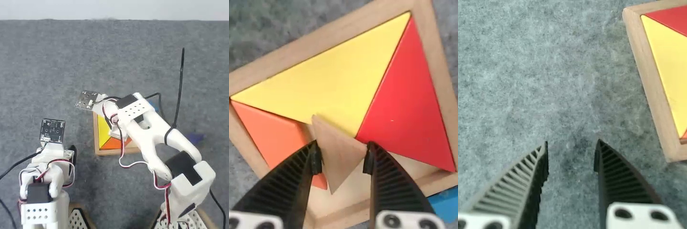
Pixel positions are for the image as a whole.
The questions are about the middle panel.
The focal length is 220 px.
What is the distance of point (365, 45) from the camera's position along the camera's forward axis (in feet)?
0.347

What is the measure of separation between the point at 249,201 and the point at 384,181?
0.054m

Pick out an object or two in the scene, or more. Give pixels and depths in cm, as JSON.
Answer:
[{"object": "plain wooden triangle", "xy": [335, 148], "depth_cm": 11.5}, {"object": "large red triangle", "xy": [403, 109], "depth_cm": 12.0}]

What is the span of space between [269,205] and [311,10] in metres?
0.090

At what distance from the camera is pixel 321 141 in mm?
116

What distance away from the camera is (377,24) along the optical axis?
103 millimetres

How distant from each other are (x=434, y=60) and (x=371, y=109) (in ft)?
0.133

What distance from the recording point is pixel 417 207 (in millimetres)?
81

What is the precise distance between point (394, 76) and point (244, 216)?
90 mm

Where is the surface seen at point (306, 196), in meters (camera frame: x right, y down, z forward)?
(-0.017, 0.037, 0.099)

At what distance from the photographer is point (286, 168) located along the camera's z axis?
0.097m

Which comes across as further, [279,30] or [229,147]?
[229,147]

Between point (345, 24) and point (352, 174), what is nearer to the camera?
point (345, 24)

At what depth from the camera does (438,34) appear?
10.8cm

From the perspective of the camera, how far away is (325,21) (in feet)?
0.358

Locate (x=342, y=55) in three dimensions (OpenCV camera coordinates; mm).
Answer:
(-1, -29, 106)

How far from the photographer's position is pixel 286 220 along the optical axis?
0.074m

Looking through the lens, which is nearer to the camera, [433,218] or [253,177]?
[433,218]
